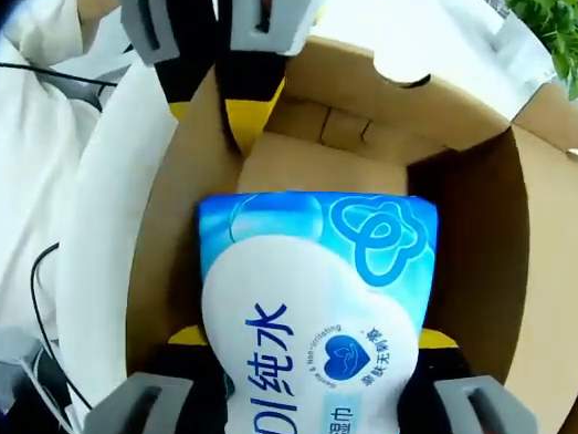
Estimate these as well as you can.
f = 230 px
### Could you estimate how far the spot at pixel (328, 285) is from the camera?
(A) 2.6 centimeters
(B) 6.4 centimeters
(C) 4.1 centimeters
B

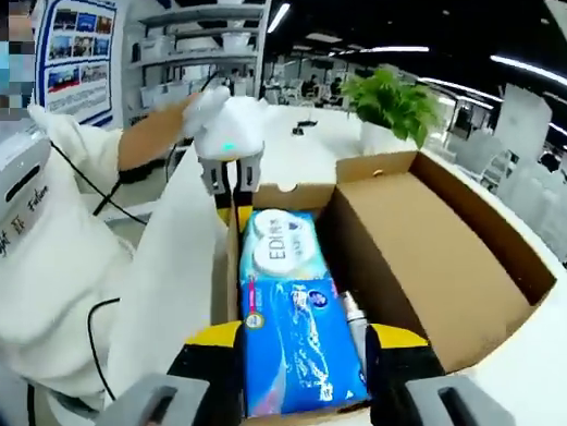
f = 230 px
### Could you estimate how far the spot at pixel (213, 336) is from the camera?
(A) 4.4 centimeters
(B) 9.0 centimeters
B

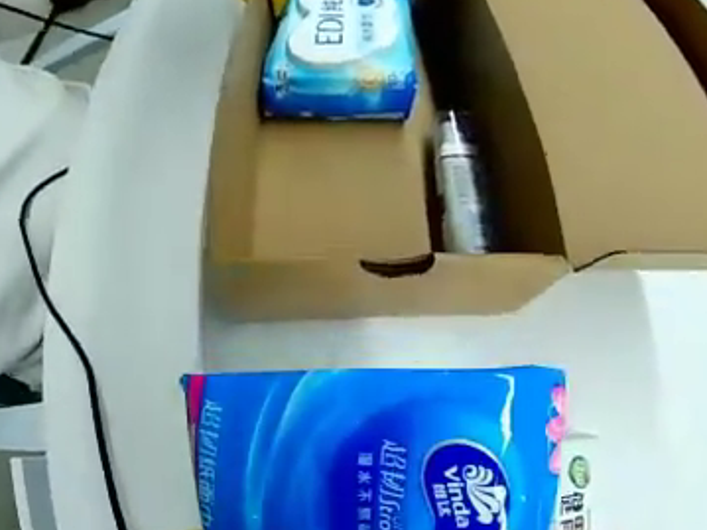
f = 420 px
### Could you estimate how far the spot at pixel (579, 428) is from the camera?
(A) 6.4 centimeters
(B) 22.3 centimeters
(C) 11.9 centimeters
B

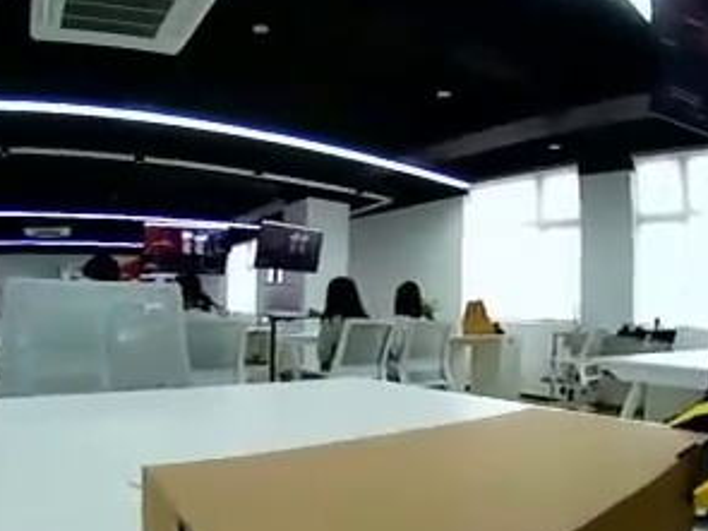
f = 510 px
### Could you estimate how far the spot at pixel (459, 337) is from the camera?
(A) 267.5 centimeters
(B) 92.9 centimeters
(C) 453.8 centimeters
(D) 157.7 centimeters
C

